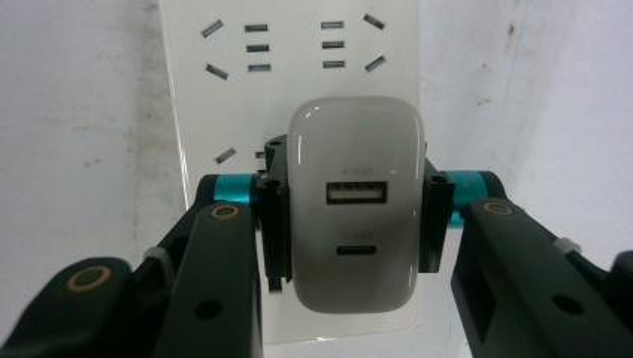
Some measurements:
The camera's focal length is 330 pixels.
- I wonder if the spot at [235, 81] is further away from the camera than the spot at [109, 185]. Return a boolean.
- False
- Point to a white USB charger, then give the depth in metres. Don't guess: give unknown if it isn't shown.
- [351, 205], 0.088 m
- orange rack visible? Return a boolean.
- False
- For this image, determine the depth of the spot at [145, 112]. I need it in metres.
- Measured from the camera, the spot at [145, 112] is 0.137 m away.
